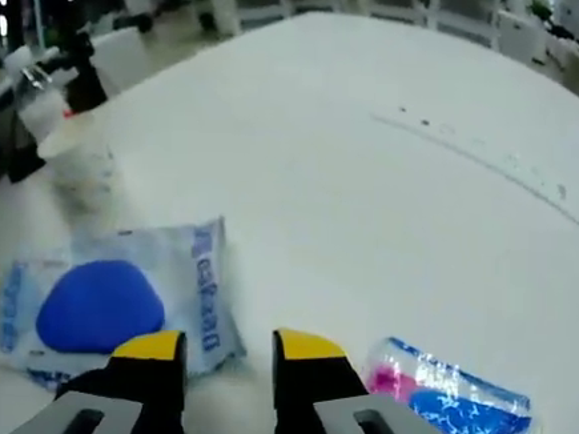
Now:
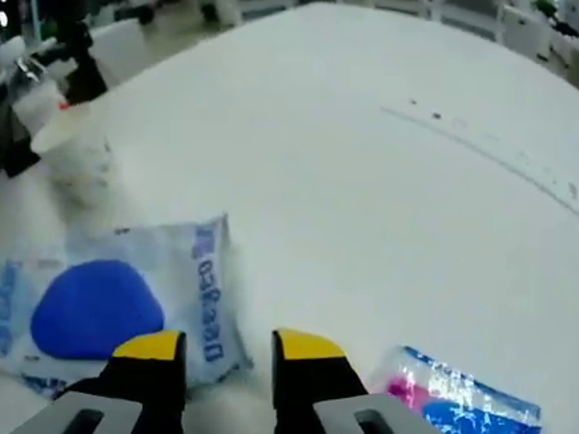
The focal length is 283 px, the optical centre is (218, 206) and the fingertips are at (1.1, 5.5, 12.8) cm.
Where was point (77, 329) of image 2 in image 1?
[82, 324]
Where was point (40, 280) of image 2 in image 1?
[46, 279]
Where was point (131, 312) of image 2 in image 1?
[132, 308]
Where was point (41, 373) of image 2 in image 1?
[46, 367]
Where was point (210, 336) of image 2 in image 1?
[208, 327]
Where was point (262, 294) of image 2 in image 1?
[259, 292]
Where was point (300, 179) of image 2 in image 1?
[293, 184]
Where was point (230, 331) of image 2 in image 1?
[227, 322]
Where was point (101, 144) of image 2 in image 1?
[105, 151]
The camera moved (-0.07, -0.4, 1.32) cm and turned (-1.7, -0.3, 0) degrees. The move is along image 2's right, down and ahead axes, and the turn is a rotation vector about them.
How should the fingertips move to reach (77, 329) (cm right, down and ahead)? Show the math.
Same point in image 1: (82, 324)
Lens distortion: too large to triangulate
Estimated depth ≈ 15.9 cm
Right of the camera ≈ -9.4 cm
Down from the camera ≈ 8.2 cm
Offset = (right, down, depth) - fingertips = (-9.4, 8.2, 15.9) - (1.1, 5.5, 12.8) = (-10.5, 2.7, 3.1) cm
Is that point where the fingertips would close? no
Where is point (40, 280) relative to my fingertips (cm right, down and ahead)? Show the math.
Same point in image 1: (46, 279)
Lens distortion: noticeable, but triangulation still works here
Without the rotation = (46, 279) rotated by (1.7, 0.3, 0) degrees = (49, 270)
Shift in y = 270 - 280 = -10 px
Pixels from centre = 270 - 206 = 64 px
Depth = (focal length × move down - pixels from centre × move ahead) / shift = (283 × (-0.4) - 64 × 1.32) / (-10) = (-113.2 - 84.48) / (-10) = -197.68 / (-10) = 19.8 cm
Right of the camera ≈ -14.9 cm
Down from the camera ≈ 6.2 cm
Offset = (right, down, depth) - fingertips = (-14.9, 6.2, 19.8) - (1.1, 5.5, 12.8) = (-16.0, 0.7, 7.0) cm
Is that point where the fingertips would close? no
